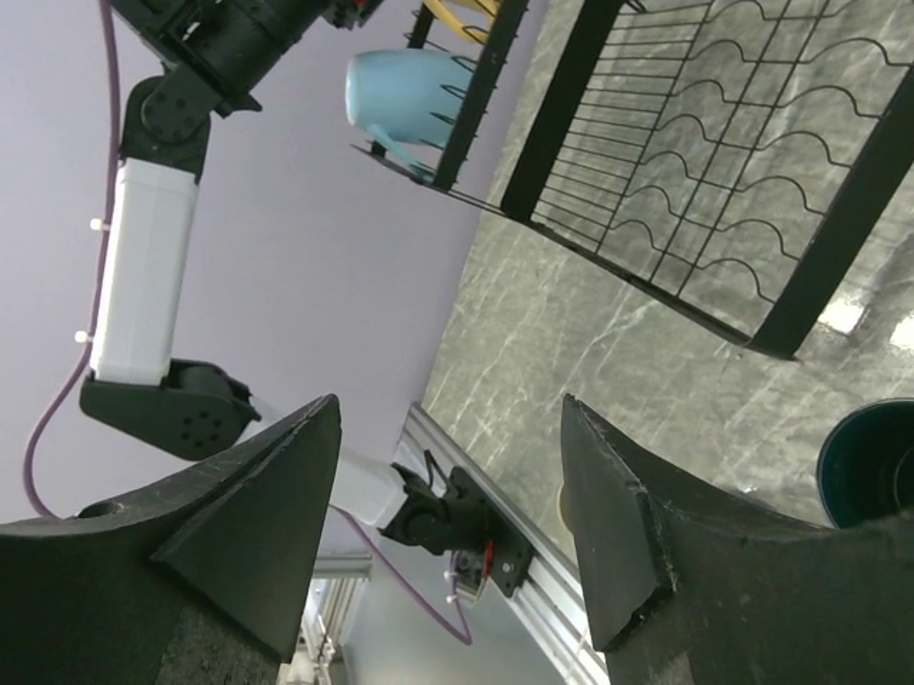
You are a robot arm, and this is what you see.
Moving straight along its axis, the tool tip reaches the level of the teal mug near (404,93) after 37 cm.
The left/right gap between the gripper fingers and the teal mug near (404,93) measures 5 cm to the left.
